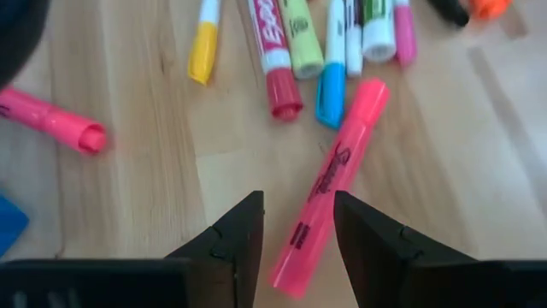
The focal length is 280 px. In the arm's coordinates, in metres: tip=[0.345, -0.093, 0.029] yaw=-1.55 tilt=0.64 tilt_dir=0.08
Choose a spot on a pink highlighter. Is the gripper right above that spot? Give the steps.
Pink highlighter: at (312, 231)
Spot straight below the gripper: (299, 211)
Error right in the image ≈ 0.006 m
Error up in the image ≈ -0.010 m
Image right, in the arm's axes = (cos(yaw), sin(yaw)) = (cos(-1.55), sin(-1.55)) = (0.021, -1.000)
Image up, in the arm's axes = (-sin(yaw), cos(yaw)) = (1.000, 0.021)
Move = error right * image right + error up * image up = 0.006 * (0.021, -1.000) + (-0.010) * (1.000, 0.021) = (-0.010, -0.006) m
Target = tip + move = (0.345, -0.093) + (-0.010, -0.006) = (0.335, -0.099) m
Distance to move = sqrt((-0.010)^2 + (-0.006)^2) = 0.012 m
Lined up (within 0.02 m)? 0.012 < 0.02, so yes
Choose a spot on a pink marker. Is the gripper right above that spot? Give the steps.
Pink marker: at (282, 89)
Spot straight below the gripper: (299, 211)
Error right in the image ≈ -0.008 m
Error up in the image ≈ 0.064 m
Image right, in the arm's axes = (cos(yaw), sin(yaw)) = (cos(-1.55), sin(-1.55)) = (0.021, -1.000)
Image up, in the arm's axes = (-sin(yaw), cos(yaw)) = (1.000, 0.021)
Move = error right * image right + error up * image up = -0.008 * (0.021, -1.000) + 0.064 * (1.000, 0.021) = (0.064, 0.009) m
Target = tip + move = (0.345, -0.093) + (0.064, 0.009) = (0.409, -0.084) m
Distance to move = sqrt(0.064^2 + 0.009^2) = 0.065 m
Lined up (within 0.02 m)? 0.065 >= 0.02, so no
